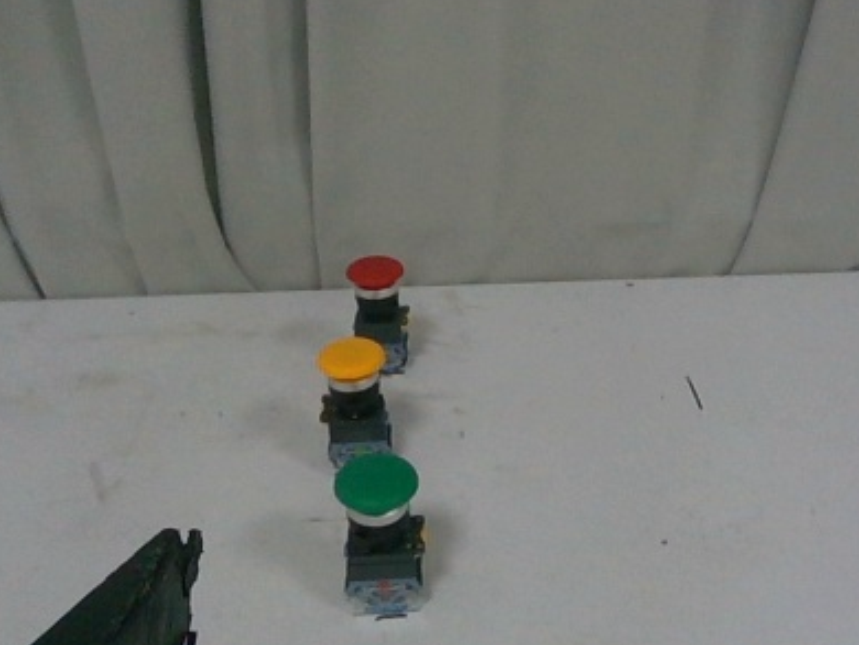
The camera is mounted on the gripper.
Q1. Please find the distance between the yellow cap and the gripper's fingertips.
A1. 0.39m

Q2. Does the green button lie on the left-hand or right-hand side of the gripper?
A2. left

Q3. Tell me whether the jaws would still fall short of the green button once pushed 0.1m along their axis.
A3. yep

